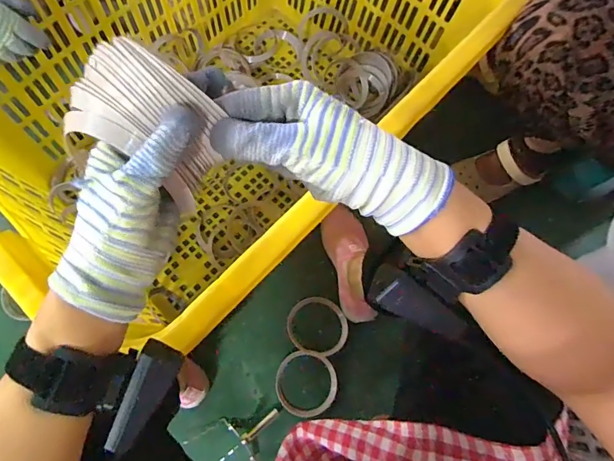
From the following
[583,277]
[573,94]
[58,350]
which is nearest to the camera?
[58,350]

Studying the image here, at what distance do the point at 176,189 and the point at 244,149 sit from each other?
5.8 centimetres

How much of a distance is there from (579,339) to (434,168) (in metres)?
0.147

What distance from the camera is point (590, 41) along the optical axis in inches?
19.71

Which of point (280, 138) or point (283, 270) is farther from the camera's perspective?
point (283, 270)

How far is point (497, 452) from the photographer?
1.137 feet

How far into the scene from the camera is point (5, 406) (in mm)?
215

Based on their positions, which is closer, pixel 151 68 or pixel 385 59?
pixel 151 68

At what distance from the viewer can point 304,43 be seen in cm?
100.8

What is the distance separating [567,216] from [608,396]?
31.32 inches

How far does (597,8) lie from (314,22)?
0.656 m

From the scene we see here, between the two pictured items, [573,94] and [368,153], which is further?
[573,94]

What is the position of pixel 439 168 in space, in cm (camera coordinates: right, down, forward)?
(8.3, -3.9, 26.5)

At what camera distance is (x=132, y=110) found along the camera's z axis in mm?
239

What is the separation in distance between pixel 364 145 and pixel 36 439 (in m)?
0.261

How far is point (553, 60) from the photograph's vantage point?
20.36 inches

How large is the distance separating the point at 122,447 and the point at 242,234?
1.916 ft

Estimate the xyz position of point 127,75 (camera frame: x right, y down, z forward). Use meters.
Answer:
(-0.110, -0.095, 0.238)

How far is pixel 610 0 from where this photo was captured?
0.499 m

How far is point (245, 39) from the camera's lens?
99.1 cm

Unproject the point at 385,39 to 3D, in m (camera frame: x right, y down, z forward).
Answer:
(0.169, -0.420, 0.908)

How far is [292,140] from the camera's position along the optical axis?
246mm

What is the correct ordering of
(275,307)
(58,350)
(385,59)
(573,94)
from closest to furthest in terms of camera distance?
(58,350) → (573,94) → (275,307) → (385,59)
